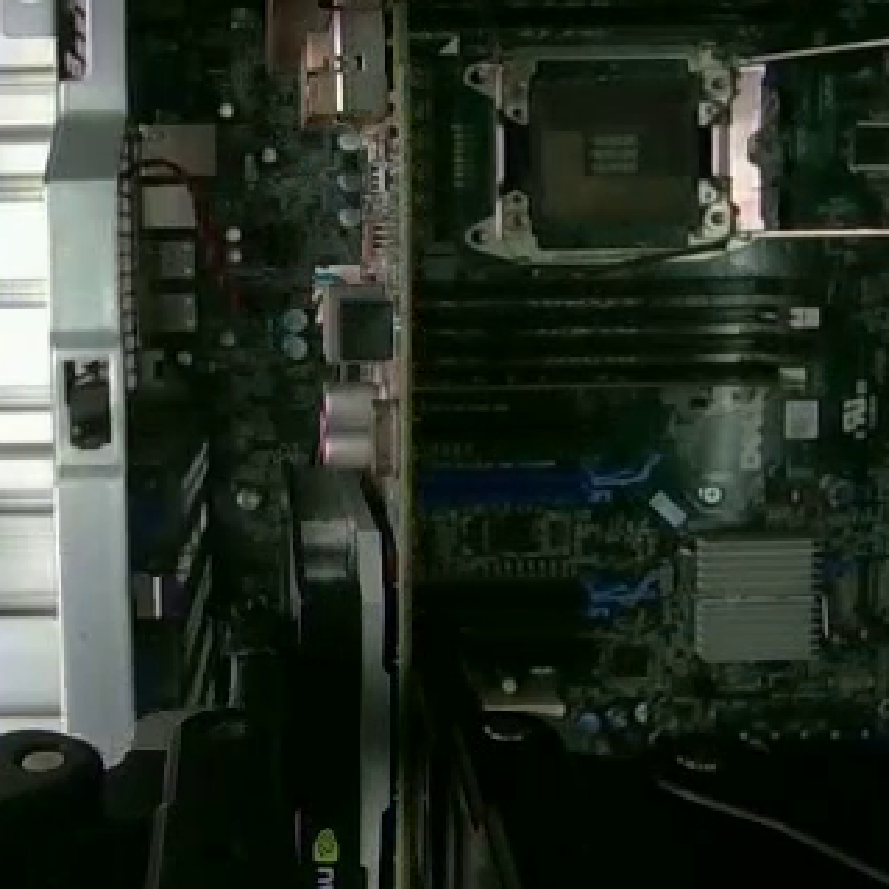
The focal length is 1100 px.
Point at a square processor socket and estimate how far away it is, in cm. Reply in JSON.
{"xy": [606, 129], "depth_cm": 38.2}
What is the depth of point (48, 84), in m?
0.41
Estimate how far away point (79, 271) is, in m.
0.24
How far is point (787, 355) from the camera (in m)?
0.39
